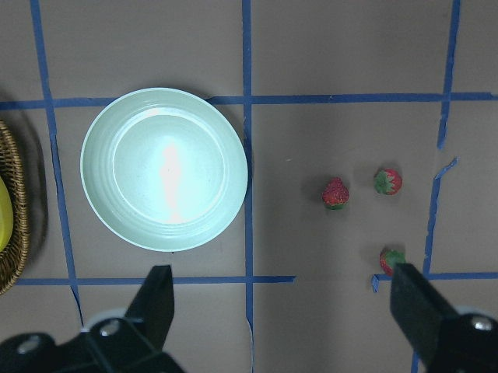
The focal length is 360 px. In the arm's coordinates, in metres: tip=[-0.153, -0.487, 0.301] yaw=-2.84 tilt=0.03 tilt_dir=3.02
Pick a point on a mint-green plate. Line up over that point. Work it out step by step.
Mint-green plate: at (163, 166)
Going straight down, the gripper lands at: (264, 164)
Offset right in the image: about -0.124 m
Offset up in the image: about 0.001 m
Image right, in the arm's axes = (cos(yaw), sin(yaw)) = (cos(-2.84), sin(-2.84)) = (-0.955, -0.297)
Image up, in the arm's axes = (-sin(yaw), cos(yaw)) = (0.297, -0.955)
Move = offset right * image right + offset up * image up = -0.124 * (-0.955, -0.297) + 0.001 * (0.297, -0.955) = (0.119, 0.036) m
Target = tip + move = (-0.153, -0.487) + (0.119, 0.036) = (-0.034, -0.451) m
Length of the move = sqrt(0.119^2 + 0.036^2) = 0.124 m
Lined up before moving (within 0.02 m)? 0.124 >= 0.02, so no
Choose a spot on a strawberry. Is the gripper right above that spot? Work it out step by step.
Strawberry: at (334, 196)
Going straight down, the gripper lands at: (264, 164)
Offset right in the image: about 0.083 m
Offset up in the image: about -0.035 m
Image right, in the arm's axes = (cos(yaw), sin(yaw)) = (cos(-2.84), sin(-2.84)) = (-0.955, -0.297)
Image up, in the arm's axes = (-sin(yaw), cos(yaw)) = (0.297, -0.955)
Move = offset right * image right + offset up * image up = 0.083 * (-0.955, -0.297) + (-0.035) * (0.297, -0.955) = (-0.090, 0.009) m
Target = tip + move = (-0.153, -0.487) + (-0.090, 0.009) = (-0.243, -0.478) m
Length of the move = sqrt((-0.090)^2 + 0.009^2) = 0.090 m
Lined up (within 0.02 m)? 0.090 >= 0.02, so no
